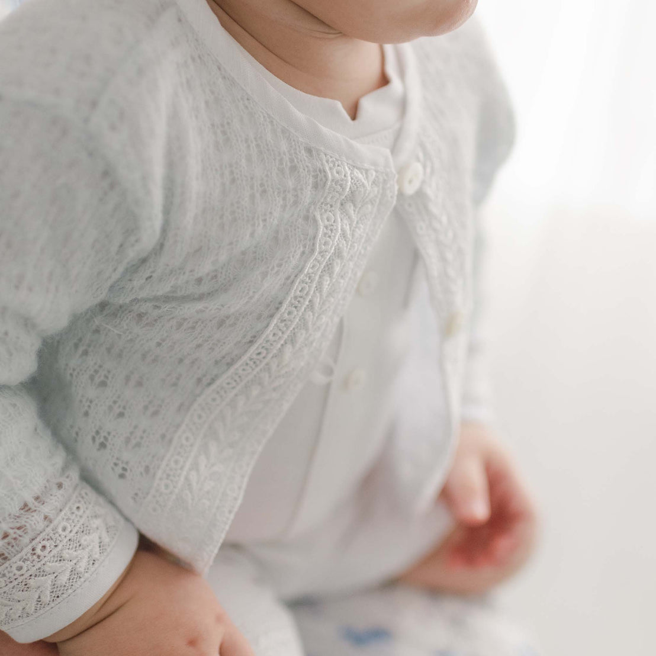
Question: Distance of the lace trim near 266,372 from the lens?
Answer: Approx. 17.0 inches

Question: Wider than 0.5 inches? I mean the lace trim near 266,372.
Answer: Yep

